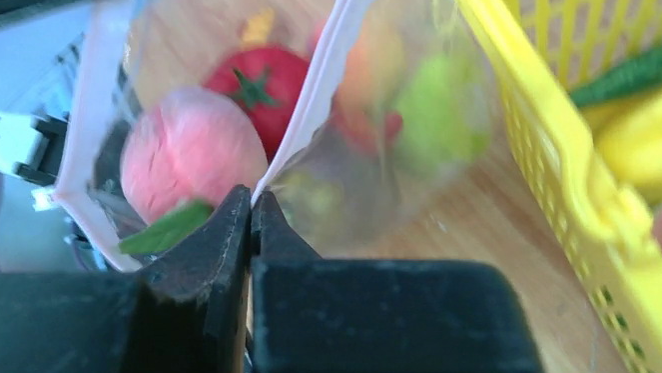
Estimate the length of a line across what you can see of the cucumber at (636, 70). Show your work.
Real size ≈ 2.2 cm
Opposite edges: (631, 58), (644, 89)
Size in pixels = √((644 − 631)² + (89 − 58)²) = 34 px
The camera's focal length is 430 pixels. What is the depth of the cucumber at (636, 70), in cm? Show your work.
Depth = focal length × real size / size in pixels = 430 × 2.2 / 34 = 27.8 cm
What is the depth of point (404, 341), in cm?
3.0
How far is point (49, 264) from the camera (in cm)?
56.8
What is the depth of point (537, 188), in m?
0.317
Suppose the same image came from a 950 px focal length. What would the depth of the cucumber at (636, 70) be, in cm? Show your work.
Depth = focal length × real size / size in pixels = 950 × 2.2 / 34 = 61.5 cm
